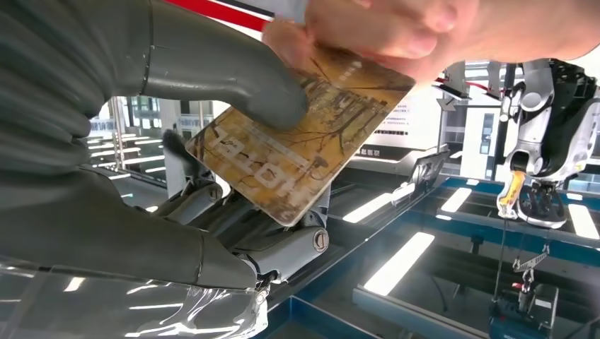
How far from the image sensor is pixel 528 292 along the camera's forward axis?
5.557 feet

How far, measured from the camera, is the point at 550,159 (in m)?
1.453

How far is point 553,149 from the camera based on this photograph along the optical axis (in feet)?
4.722

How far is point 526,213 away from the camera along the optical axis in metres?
1.653

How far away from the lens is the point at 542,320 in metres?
1.659

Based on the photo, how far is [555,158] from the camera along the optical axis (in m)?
1.440

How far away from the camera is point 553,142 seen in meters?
1.438

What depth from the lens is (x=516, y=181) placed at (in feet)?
5.224

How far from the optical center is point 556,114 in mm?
1406
